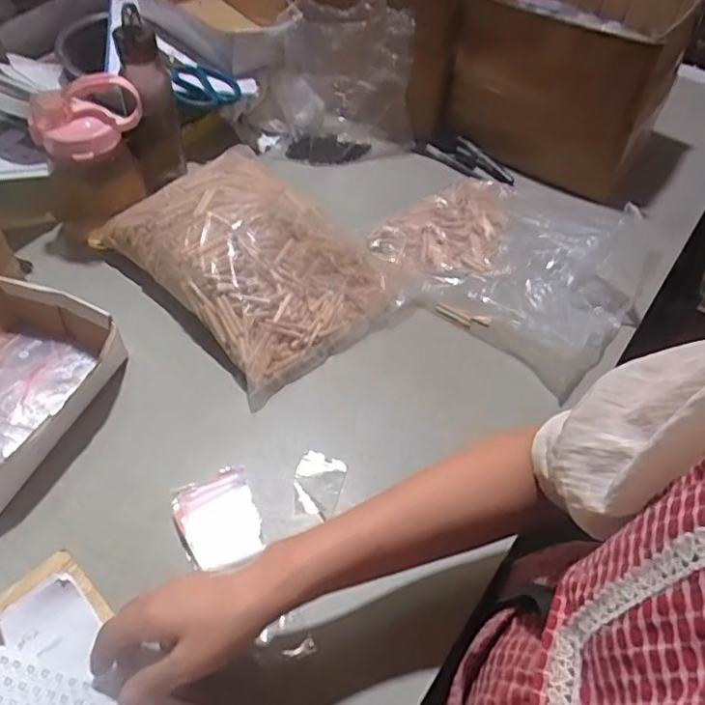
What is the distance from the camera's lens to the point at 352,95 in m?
0.979

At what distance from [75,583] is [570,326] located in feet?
1.884

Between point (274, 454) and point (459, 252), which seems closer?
point (274, 454)

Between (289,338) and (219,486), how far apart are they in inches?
7.41

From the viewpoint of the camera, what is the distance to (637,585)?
261 millimetres

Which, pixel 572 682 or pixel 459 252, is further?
pixel 459 252

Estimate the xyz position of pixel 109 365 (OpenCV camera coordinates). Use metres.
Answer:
(-0.261, 0.014, 0.611)

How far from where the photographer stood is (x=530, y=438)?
43.3cm

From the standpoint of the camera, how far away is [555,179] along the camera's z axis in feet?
3.235

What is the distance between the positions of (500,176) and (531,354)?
1.340 ft

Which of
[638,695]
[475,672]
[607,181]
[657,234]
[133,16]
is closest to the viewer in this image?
[638,695]

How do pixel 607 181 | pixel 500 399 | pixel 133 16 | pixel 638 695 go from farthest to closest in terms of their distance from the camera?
pixel 607 181 > pixel 133 16 > pixel 500 399 > pixel 638 695

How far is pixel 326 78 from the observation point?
106.2 cm

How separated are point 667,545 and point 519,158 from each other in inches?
33.49

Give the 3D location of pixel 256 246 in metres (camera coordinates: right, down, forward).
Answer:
(-0.116, -0.128, 0.687)

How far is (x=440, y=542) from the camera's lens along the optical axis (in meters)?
0.427

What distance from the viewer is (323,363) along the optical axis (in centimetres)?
67.3

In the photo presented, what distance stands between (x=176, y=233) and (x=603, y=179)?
757 mm

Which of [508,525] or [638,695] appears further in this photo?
[508,525]

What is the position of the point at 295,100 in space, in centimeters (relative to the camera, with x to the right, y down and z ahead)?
(-10.7, -46.8, 105.8)

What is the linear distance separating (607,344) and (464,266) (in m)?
0.212

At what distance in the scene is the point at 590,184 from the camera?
103.7 cm

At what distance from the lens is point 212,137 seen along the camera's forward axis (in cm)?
108.7
